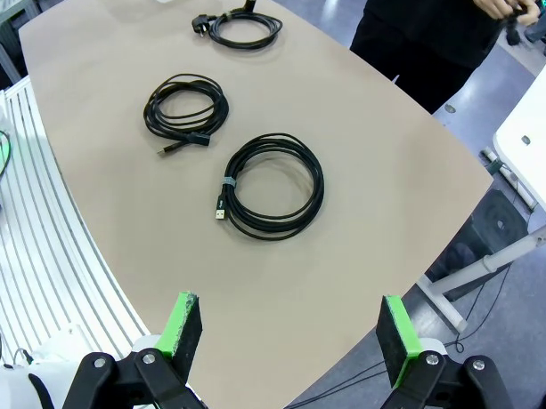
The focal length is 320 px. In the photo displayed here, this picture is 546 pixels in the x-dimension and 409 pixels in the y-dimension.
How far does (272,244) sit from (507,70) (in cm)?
296.8

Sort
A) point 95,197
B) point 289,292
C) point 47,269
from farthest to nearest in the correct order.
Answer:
1. point 47,269
2. point 95,197
3. point 289,292

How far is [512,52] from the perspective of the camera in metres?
2.323

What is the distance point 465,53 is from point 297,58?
0.423m

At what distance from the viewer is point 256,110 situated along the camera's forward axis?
1.734 feet

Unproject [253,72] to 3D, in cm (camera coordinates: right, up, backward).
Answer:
(-3.7, 24.8, -57.0)

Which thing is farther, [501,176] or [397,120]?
[501,176]

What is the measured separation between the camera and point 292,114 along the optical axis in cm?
52.9

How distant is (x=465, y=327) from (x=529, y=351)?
507mm

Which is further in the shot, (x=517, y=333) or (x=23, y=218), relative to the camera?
(x=517, y=333)

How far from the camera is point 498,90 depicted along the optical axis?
1.980 m

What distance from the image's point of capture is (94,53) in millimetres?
594

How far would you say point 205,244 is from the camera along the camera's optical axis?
42.5 cm

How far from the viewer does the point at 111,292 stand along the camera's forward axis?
1.712 ft

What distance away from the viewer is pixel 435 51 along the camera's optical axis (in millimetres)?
657

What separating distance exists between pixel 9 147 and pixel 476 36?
3.953 feet

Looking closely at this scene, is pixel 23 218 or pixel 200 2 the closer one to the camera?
pixel 23 218

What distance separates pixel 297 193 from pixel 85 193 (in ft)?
1.088

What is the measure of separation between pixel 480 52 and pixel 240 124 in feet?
2.005

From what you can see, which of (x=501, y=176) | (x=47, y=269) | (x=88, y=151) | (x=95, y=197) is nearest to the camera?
(x=95, y=197)

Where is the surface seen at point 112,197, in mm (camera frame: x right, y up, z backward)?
(-243, 11, -447)

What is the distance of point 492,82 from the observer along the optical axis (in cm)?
201.5

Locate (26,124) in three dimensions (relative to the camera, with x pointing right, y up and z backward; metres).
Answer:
(-0.687, 0.226, -0.688)
